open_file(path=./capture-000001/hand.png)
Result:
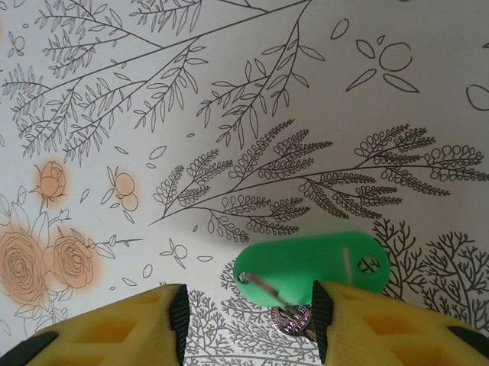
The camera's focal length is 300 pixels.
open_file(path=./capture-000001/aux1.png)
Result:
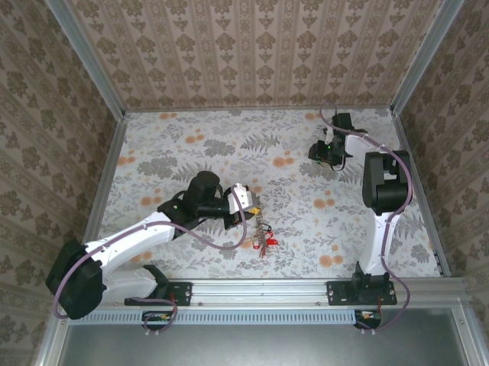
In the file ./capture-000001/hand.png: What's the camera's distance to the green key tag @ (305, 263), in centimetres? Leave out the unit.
9.4

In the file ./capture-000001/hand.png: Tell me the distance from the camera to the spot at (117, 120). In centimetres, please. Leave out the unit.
12.1

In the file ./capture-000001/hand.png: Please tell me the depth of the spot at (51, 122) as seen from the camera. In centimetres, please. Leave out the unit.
13.5

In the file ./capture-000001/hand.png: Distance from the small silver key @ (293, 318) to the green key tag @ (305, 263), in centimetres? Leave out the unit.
2.4

